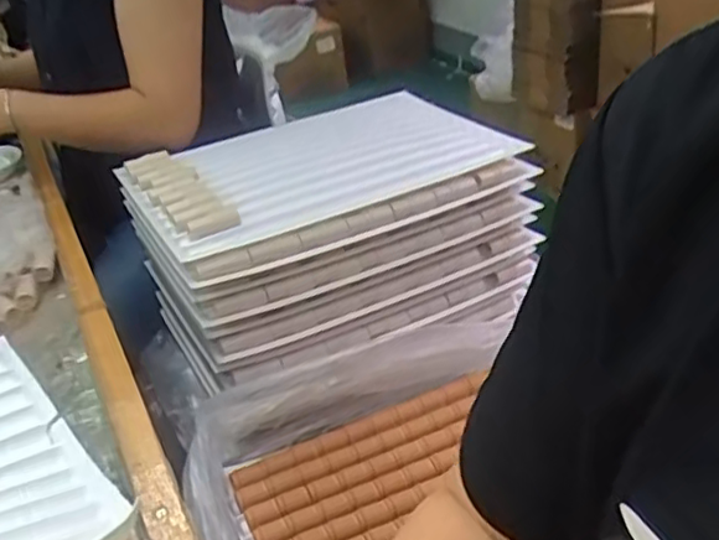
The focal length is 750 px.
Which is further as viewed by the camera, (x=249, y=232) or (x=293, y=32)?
(x=293, y=32)

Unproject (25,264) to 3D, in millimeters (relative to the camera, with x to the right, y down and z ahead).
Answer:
(-363, -6, 812)

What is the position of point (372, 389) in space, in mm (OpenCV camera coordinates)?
(16, 145, 906)

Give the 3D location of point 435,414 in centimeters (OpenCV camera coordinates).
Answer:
(9.0, 17.1, 88.5)

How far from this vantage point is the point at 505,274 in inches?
38.65

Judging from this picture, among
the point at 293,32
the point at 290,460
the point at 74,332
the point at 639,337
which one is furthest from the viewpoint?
the point at 293,32

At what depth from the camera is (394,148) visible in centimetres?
97.8

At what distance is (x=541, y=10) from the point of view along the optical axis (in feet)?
6.94

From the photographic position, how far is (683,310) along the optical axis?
23.2 centimetres

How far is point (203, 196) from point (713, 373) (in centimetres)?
70.4

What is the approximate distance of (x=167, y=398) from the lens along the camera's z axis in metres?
0.96

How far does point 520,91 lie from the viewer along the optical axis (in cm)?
231.9

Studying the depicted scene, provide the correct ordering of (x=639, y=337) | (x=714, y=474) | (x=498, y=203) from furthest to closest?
(x=498, y=203), (x=639, y=337), (x=714, y=474)

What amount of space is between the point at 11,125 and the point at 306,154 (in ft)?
1.32

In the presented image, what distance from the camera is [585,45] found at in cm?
204.6

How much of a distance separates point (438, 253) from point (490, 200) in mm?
93

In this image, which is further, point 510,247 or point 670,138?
point 510,247

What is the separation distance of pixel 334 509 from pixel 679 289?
1.981ft

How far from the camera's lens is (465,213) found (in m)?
0.91

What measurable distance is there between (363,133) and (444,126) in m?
0.11

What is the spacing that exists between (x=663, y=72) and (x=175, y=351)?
2.962 feet

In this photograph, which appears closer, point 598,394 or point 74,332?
point 598,394

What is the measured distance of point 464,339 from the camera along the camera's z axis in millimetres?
940
